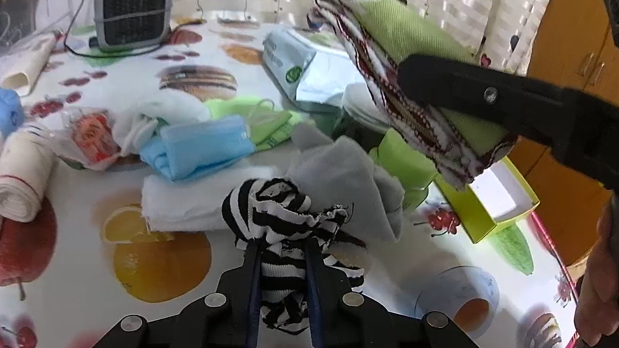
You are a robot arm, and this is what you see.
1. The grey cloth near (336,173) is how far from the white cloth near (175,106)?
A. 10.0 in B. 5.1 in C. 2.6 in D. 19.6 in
B
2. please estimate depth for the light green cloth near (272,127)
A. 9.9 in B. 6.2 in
A
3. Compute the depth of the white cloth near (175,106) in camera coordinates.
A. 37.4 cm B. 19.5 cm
B
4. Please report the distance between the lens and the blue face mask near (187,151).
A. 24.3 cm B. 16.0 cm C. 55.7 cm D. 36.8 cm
B
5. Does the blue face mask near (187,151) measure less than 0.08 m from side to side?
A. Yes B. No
A
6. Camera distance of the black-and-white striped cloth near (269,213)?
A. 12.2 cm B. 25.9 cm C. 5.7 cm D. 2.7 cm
A
